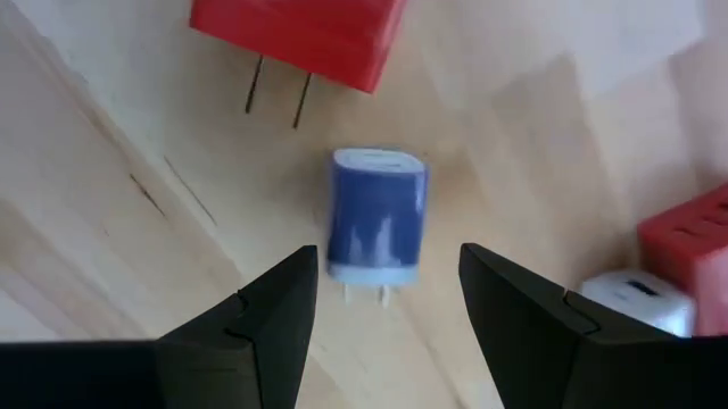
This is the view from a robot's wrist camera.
can u tell if the red plug block near (298, 41) is left or right of gripper
1. right
2. left
2. left

Before grasping, in my camera's picture, do I need to go up or down to point straight at the red plug block near (298, 41)?
1. up
2. down
1. up

Q: how far are the fingertips from the small blue plug block near (378, 214)?
1. 1.9 centimetres
2. 4.1 centimetres
1. 1.9 centimetres

